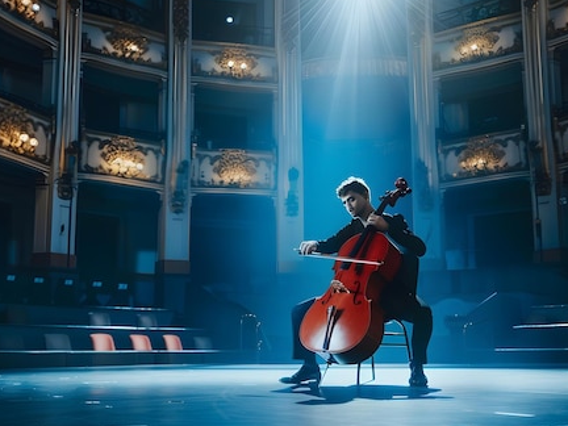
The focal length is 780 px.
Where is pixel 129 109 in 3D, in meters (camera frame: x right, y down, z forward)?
(-3.90, -2.61, 19.55)

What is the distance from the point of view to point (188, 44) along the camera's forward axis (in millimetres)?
18723

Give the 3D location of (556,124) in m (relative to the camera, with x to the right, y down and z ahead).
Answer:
(5.97, -1.95, 17.54)

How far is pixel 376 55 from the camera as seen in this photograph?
774 inches

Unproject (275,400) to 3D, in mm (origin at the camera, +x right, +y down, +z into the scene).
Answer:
(-42, 910, 3787)

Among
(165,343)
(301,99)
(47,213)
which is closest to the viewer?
(165,343)

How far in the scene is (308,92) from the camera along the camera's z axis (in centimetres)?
1988

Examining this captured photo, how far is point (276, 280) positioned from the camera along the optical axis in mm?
18559

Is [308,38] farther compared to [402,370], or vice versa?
[308,38]

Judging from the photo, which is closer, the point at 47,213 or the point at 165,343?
the point at 165,343

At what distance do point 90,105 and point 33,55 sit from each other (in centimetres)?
207

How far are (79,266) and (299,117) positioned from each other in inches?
253

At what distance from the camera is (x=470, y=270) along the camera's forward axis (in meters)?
17.5

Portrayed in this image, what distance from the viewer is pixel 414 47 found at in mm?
19291

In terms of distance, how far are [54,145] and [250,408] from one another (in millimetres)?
14190

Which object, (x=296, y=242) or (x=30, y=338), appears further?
(x=296, y=242)

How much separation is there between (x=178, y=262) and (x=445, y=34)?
27.6ft

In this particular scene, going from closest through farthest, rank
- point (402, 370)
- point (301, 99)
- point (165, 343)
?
point (402, 370) < point (165, 343) < point (301, 99)

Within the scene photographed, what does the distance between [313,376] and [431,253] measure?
1359 centimetres

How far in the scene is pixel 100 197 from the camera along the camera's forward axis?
18.8 m

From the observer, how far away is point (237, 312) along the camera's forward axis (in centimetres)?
1508

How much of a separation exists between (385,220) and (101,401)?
2.02 meters

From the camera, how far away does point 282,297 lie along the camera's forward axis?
57.2 feet
